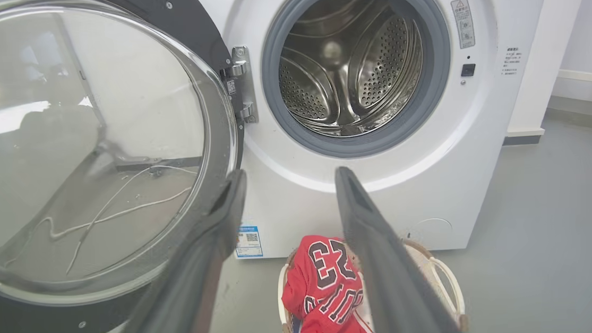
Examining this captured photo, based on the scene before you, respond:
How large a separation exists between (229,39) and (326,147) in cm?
27.6

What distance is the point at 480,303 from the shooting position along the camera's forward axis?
570 millimetres

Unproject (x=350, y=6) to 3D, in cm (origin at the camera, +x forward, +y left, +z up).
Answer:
(70.3, -15.0, 44.7)

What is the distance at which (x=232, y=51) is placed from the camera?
455 mm

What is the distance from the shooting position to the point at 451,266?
65.8 cm

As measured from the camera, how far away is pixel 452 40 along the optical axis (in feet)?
1.425

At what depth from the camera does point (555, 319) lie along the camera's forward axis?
517 millimetres

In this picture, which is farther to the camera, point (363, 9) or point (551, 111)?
point (551, 111)

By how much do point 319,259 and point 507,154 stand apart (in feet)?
3.522

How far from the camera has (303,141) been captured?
543mm

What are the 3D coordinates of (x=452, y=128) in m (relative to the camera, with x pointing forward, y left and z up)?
(0.513, -0.314, 0.077)

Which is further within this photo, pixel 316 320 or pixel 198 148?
pixel 316 320

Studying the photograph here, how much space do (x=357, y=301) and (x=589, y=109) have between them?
1788mm

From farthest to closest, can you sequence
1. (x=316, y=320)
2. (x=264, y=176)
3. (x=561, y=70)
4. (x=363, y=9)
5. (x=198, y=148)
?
(x=561, y=70), (x=363, y=9), (x=264, y=176), (x=316, y=320), (x=198, y=148)

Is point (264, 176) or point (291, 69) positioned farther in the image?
point (291, 69)

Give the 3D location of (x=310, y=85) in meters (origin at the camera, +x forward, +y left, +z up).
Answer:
(0.848, -0.045, 0.267)

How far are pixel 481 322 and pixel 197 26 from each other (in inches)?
30.27

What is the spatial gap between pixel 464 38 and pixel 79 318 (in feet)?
2.268

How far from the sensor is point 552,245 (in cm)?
67.4

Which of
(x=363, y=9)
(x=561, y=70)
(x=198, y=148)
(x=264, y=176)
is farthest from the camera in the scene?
(x=561, y=70)

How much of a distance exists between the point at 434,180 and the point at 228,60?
0.476 m

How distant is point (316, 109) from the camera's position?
0.889 metres

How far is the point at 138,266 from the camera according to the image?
0.324 metres
